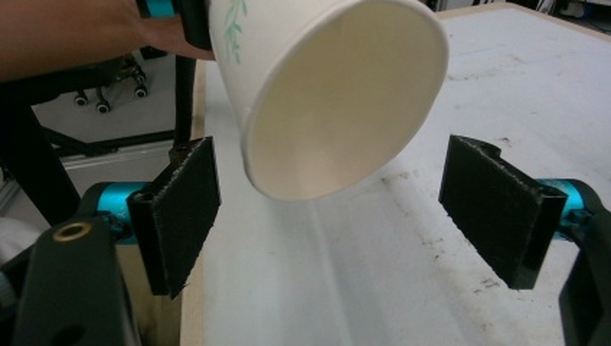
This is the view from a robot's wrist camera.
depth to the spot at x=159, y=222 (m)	0.072
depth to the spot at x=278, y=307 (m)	0.177
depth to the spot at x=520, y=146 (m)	0.260
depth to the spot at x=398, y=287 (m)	0.180
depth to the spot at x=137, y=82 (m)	2.034
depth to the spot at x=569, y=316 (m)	0.065
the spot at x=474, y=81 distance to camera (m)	0.345
